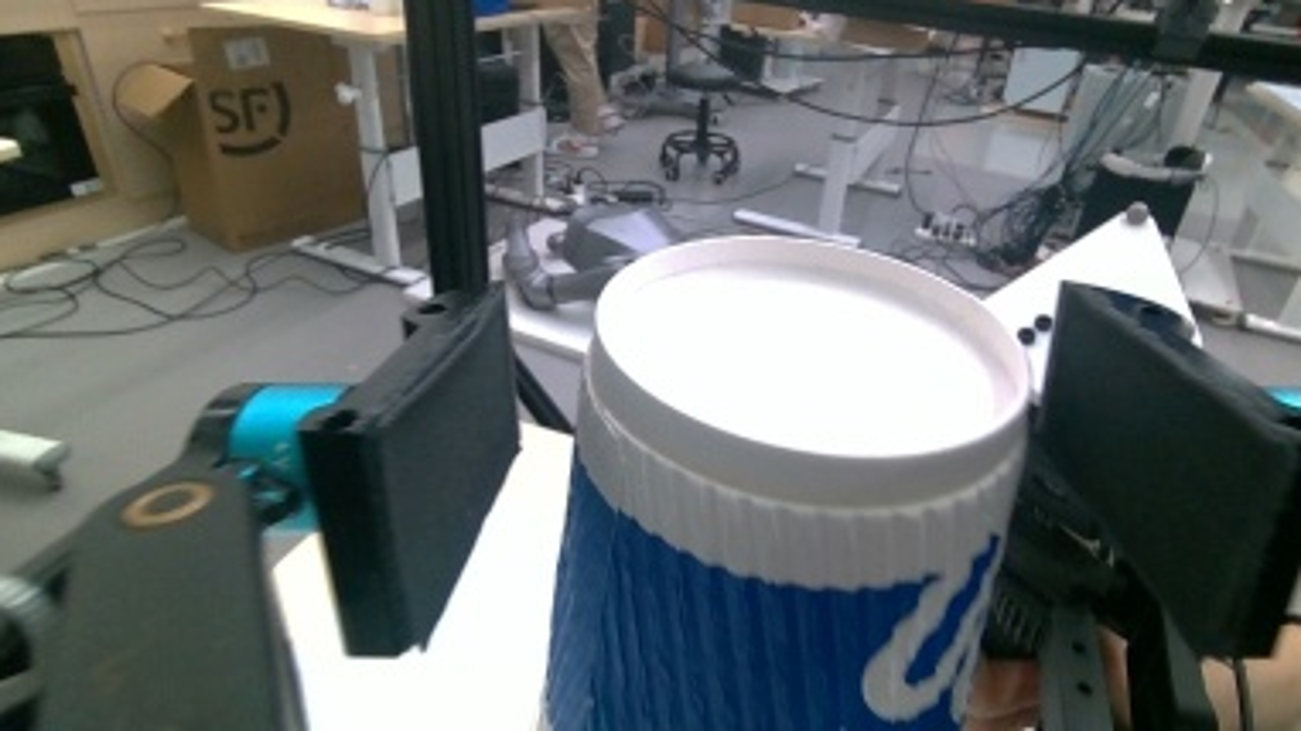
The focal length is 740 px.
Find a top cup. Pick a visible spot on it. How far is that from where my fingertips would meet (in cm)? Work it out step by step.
Where the fingertips would meet: at (777, 369), depth ≈ 11.4 cm
Top cup: at (793, 476), depth ≈ 7.5 cm
Ahead = object depth - fingertip depth = 7.5 - 11.4 = -3.9 cm
Right of the fingertips ≈ -0.2 cm
Down from the fingertips ≈ 0.8 cm
Total distance = sqrt(ahead^2 + right^2 + down^2) = sqrt((-3.9)^2 + (-0.2)^2 + 0.8^2) = 4.0 cm
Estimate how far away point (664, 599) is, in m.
0.081
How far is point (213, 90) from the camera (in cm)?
207.5
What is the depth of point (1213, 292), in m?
2.609
